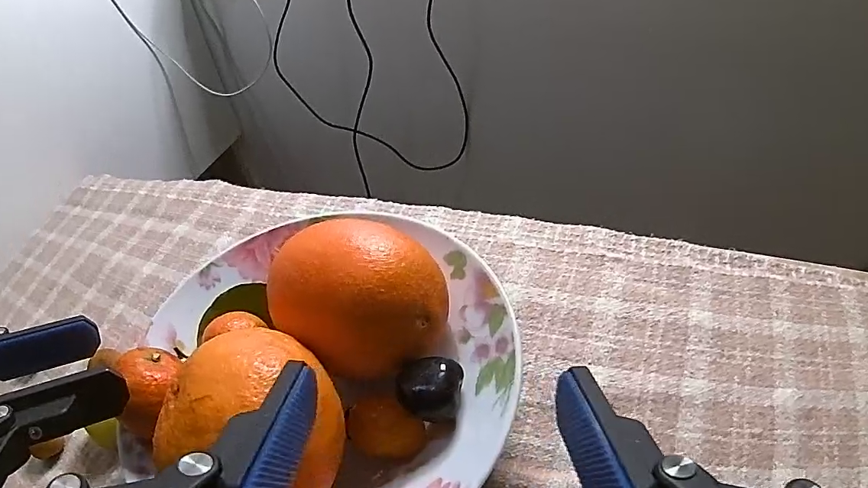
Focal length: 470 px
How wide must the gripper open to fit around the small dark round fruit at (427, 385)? Probably around 2.2 centimeters.
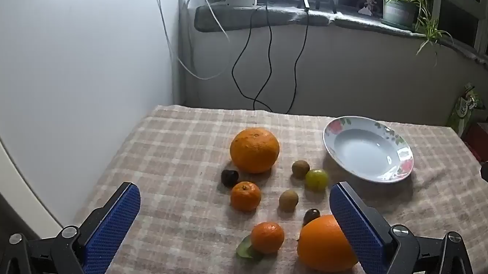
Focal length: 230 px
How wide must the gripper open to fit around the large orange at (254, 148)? Probably around 7.2 centimeters.
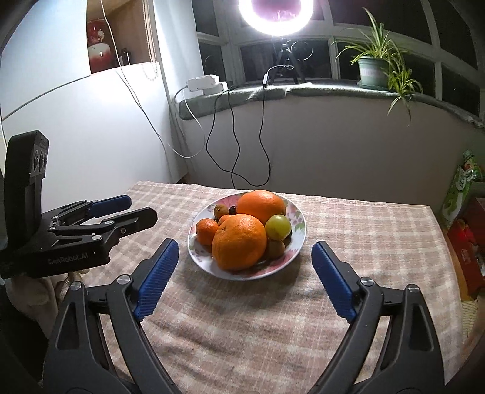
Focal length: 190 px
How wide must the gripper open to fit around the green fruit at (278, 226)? Probably around 3.4 centimeters.
